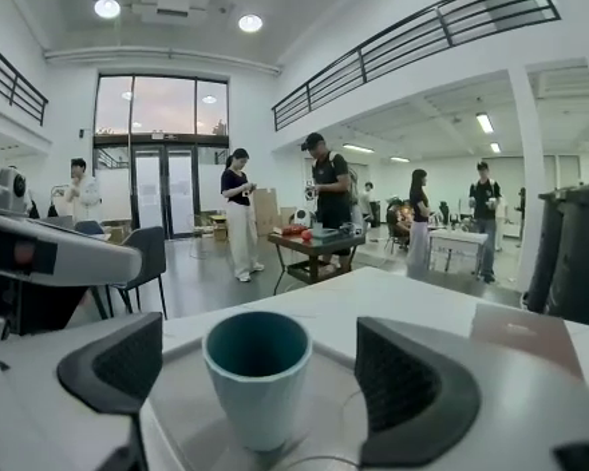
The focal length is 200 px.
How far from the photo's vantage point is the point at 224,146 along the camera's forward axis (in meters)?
5.129

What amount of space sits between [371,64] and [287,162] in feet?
11.875

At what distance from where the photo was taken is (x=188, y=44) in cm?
342.4

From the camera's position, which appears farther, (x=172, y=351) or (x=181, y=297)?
(x=181, y=297)

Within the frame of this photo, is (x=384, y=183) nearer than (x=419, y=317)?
No

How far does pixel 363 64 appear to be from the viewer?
2874 millimetres

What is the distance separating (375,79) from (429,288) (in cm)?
352.9

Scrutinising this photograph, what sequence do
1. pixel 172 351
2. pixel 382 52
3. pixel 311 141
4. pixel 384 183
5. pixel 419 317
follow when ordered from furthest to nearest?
pixel 384 183, pixel 382 52, pixel 311 141, pixel 419 317, pixel 172 351

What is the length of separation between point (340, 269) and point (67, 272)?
1753 millimetres

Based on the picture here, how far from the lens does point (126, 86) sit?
334.0 cm

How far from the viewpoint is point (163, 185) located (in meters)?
4.458

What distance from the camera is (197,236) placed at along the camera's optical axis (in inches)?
195.41

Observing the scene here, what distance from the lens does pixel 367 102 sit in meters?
2.925

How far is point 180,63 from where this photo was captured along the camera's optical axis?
375.5 centimetres

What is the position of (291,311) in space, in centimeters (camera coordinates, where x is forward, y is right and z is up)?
(42.8, -0.4, -16.2)

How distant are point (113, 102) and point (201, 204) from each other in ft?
12.150

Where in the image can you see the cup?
(257, 373)

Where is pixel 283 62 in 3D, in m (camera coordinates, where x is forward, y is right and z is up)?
(4.707, -0.127, 4.946)
